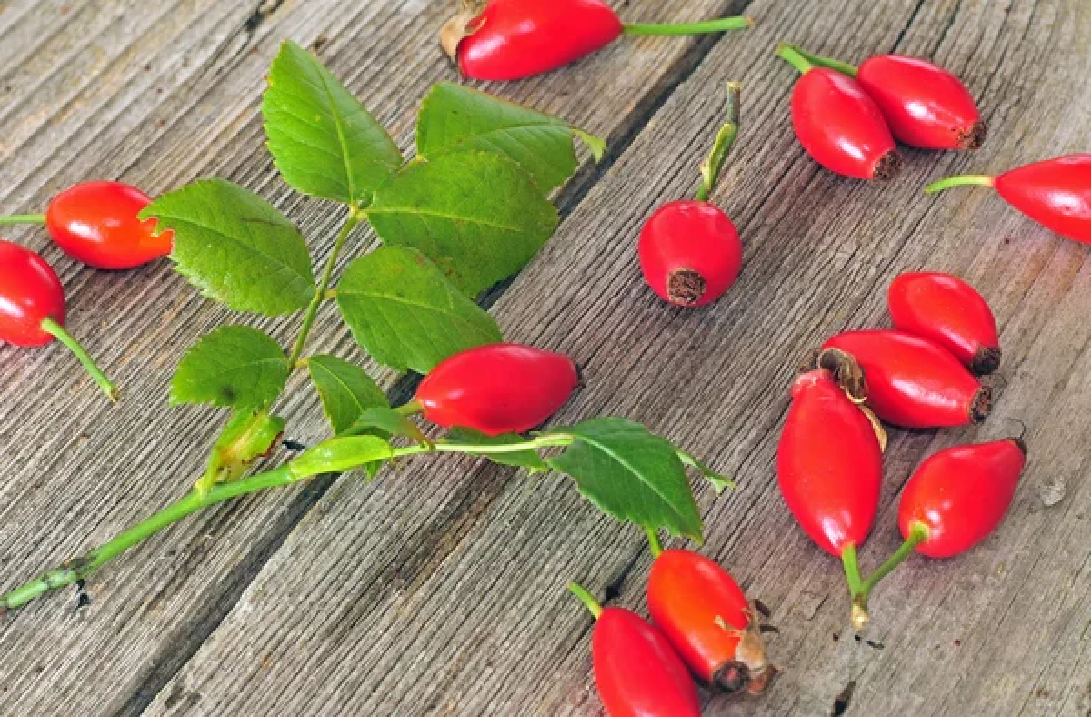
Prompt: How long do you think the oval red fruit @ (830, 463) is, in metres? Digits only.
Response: 0.022

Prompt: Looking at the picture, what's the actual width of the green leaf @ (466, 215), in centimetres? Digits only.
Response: 1.7

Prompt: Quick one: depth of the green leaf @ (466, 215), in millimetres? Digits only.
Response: 252

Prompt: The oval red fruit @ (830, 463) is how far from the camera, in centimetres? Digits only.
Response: 23.9

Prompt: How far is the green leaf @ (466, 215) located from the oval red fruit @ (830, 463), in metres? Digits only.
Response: 0.054

